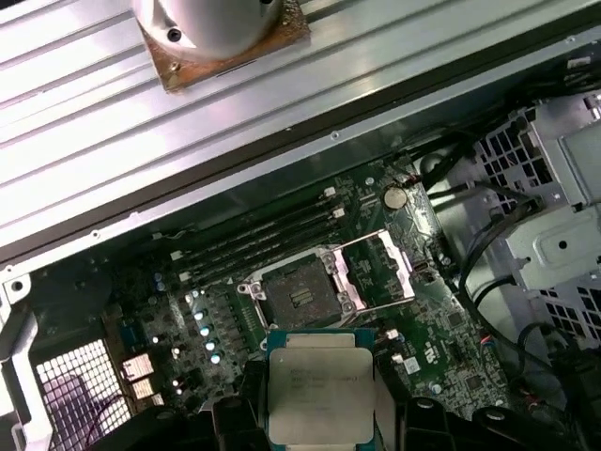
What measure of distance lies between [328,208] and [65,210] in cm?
26.1

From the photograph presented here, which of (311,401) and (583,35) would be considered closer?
(311,401)

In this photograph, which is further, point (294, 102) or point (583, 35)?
point (294, 102)

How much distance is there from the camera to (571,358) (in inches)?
10.80

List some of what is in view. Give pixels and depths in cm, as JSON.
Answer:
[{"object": "cpu", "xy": [319, 385], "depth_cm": 14.9}]

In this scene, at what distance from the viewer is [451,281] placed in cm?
33.9

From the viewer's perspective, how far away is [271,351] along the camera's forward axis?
0.151 metres

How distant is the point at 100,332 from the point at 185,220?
11.6 centimetres

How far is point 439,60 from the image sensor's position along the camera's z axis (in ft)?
1.213

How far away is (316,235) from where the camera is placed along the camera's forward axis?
0.341m

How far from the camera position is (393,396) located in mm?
121

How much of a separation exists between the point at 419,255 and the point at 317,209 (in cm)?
10.2

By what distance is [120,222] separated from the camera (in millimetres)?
196

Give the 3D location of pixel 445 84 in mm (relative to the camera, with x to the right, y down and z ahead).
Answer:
(78, -77, 197)

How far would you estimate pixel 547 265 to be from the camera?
0.258 meters

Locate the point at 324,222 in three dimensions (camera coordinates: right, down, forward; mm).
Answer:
(24, -7, 340)

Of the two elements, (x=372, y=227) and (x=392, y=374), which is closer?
(x=392, y=374)

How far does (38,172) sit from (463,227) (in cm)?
42.3
